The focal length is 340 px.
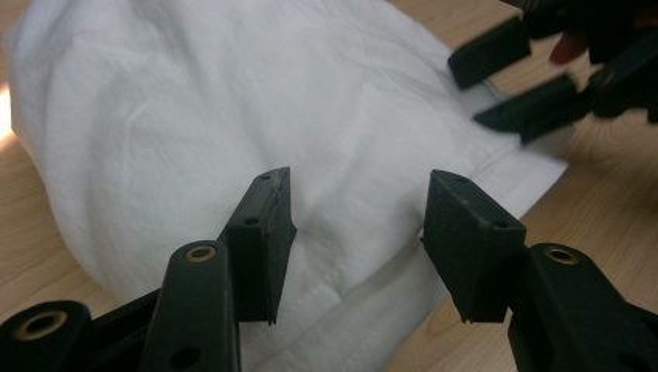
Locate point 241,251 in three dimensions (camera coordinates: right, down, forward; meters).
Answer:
(-0.020, 0.015, 0.075)

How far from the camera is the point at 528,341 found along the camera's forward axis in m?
0.065

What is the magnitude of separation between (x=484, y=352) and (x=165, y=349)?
0.146 m

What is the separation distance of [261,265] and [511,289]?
0.177ft

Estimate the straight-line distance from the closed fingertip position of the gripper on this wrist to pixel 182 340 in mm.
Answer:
70

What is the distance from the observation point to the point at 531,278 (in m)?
0.064

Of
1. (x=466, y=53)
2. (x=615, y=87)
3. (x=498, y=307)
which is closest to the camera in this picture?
(x=498, y=307)

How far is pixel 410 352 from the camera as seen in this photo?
145 mm

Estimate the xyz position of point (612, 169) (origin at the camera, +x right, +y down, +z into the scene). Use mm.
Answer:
(200, -12, 236)

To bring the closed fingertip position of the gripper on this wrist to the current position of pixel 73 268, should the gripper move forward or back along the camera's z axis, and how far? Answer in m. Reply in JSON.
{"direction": "forward", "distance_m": 0.044}

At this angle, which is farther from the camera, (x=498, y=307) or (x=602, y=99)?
(x=602, y=99)

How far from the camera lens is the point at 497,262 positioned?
7.0 cm

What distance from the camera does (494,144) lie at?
0.518 feet

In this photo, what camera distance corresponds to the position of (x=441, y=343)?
0.491 ft

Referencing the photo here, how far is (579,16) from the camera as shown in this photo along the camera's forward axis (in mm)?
167

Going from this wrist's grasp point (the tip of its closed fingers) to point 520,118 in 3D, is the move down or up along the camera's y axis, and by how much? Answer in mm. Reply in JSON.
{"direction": "up", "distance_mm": 25}

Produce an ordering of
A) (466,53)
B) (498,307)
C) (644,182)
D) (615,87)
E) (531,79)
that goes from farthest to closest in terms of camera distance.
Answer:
(531,79)
(644,182)
(466,53)
(615,87)
(498,307)

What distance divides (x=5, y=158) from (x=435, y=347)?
24.9 centimetres

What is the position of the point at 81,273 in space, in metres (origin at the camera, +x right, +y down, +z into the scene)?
(-0.112, 0.039, 0.151)

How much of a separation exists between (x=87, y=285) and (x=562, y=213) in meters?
0.261

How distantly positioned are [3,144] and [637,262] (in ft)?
1.212

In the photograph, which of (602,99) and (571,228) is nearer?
(602,99)

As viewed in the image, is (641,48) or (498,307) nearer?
(498,307)

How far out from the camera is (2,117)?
0.693 ft

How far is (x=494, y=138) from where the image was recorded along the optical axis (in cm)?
15.7

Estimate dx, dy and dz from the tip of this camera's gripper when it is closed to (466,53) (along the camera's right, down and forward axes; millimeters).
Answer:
(70, -67, 74)

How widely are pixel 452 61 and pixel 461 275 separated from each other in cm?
14.3
